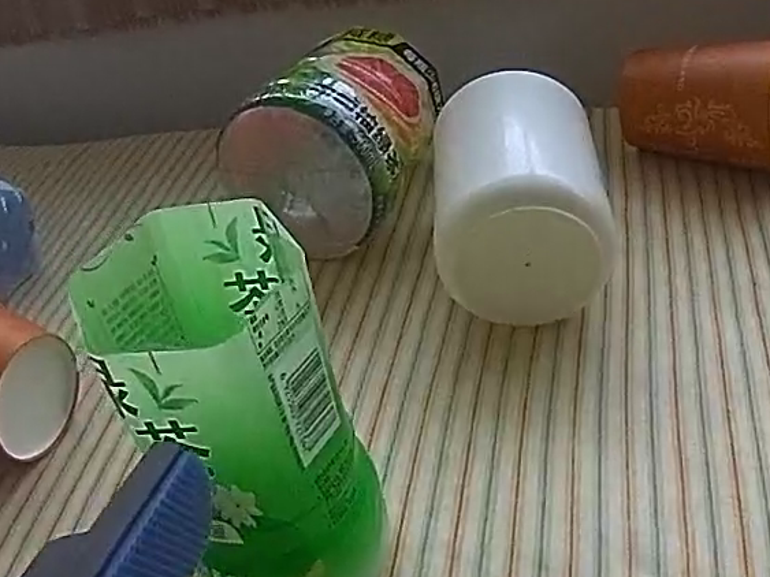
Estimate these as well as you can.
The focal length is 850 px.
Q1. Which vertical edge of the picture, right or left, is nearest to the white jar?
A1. Right.

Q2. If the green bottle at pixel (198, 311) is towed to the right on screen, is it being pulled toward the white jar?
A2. Yes.

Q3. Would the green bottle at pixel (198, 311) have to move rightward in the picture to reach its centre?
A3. Yes.

